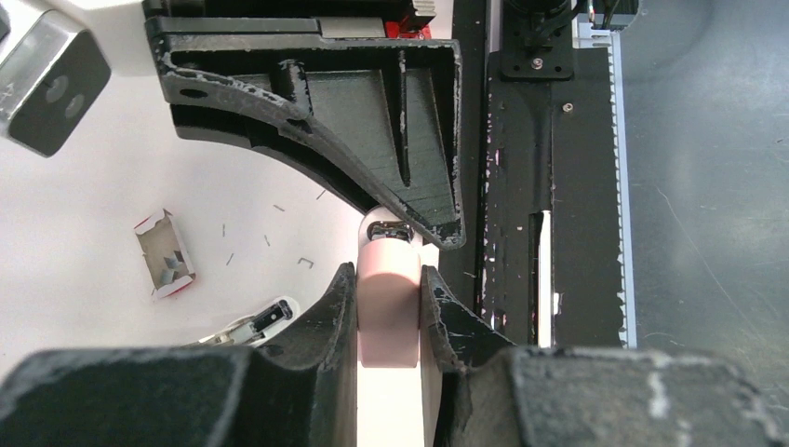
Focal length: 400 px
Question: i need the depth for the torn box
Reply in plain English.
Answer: That's 0.388 m.

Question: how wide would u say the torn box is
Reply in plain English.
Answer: Roughly 0.040 m.

